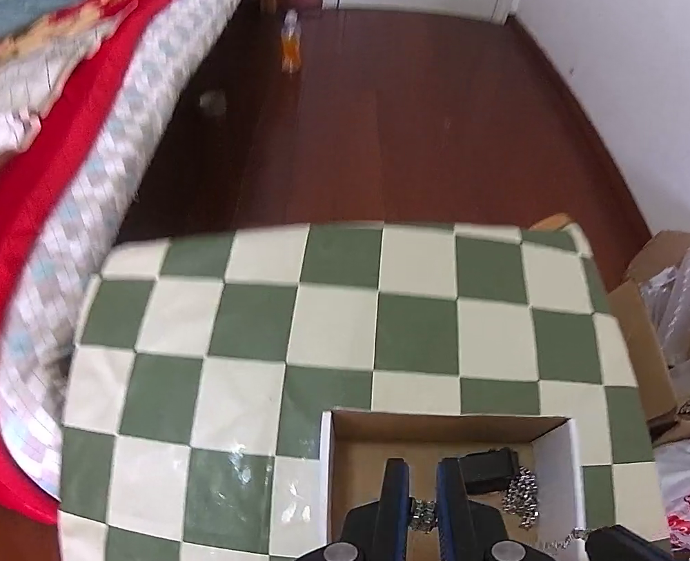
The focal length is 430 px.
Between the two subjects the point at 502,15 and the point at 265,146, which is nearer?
the point at 265,146

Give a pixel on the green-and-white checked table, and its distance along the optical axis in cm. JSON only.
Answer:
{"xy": [292, 332], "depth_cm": 37.1}

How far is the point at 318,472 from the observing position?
30.4 centimetres

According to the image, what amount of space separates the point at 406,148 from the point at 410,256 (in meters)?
0.853

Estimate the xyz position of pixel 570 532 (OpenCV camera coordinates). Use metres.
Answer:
(0.152, 0.170, 0.221)

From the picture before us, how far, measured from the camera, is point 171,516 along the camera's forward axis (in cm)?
28.2

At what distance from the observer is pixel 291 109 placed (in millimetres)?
1283

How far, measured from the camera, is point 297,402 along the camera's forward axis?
1.102 ft

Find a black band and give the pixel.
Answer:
[488, 468]

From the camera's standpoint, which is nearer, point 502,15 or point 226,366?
point 226,366

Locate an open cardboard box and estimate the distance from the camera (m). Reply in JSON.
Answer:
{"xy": [570, 462], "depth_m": 0.245}

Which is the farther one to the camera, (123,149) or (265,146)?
(265,146)

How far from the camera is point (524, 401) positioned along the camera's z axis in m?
0.335

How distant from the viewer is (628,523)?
0.267 metres

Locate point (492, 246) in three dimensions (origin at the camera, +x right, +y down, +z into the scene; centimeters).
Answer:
(15.3, -3.9, 42.8)

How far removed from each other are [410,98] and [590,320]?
1163 millimetres

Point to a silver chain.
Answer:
[422,514]

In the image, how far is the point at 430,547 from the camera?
10.62 inches

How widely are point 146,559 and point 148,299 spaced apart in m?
0.238

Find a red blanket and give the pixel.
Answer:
(18,219)

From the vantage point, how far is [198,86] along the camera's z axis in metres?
1.378

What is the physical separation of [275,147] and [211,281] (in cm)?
86.9
